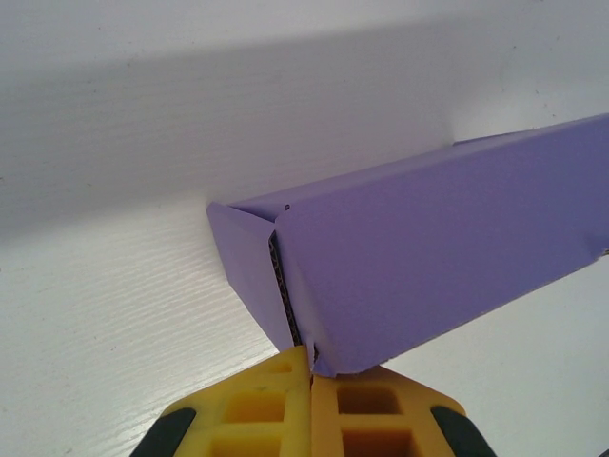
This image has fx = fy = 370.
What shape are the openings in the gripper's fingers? roughly rectangular
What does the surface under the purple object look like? It is a plain, pale white surface with a faint grain and a shadow across it.
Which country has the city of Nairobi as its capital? Kenya
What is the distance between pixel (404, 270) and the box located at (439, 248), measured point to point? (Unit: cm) About 1.1 cm, straight-line.
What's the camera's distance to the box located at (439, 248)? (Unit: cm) About 8.7 cm from the camera.
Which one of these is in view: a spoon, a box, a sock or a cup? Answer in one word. Box
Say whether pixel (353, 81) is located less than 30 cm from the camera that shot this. Yes
